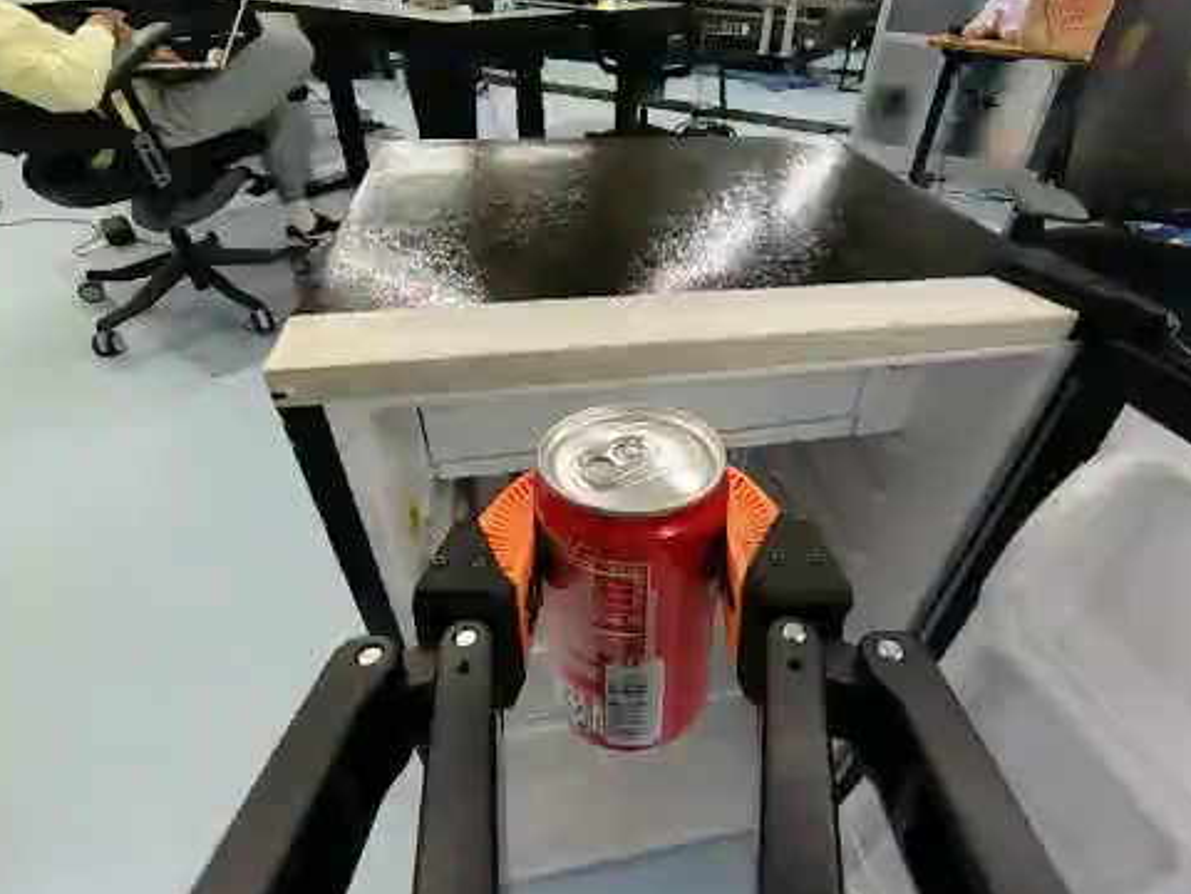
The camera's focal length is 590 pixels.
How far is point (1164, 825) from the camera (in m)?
0.288
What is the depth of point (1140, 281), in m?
1.203
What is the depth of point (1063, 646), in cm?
34.0
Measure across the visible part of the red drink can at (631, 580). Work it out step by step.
Actual size: about 11.9 cm
Endpoints: (631, 408), (631, 748)
Size in pixels = 748 - 408 = 340 px
